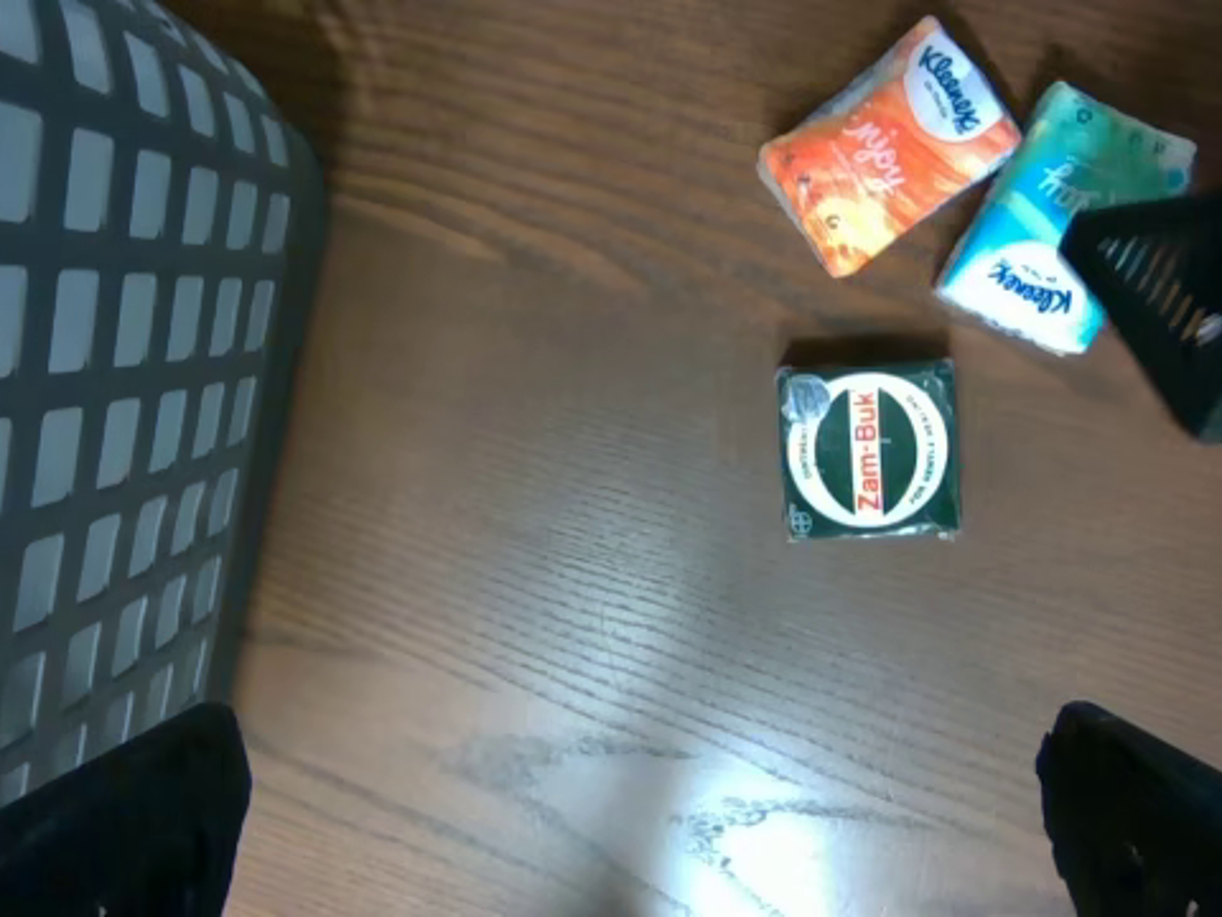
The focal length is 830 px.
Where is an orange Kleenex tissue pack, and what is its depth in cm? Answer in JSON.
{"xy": [915, 131], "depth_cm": 27.0}
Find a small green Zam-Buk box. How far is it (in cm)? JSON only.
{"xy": [869, 419], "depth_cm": 29.2}
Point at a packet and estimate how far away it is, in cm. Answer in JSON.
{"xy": [1095, 161], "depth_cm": 26.2}
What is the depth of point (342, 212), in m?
0.342
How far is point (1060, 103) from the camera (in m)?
0.265
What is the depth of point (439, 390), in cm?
34.6
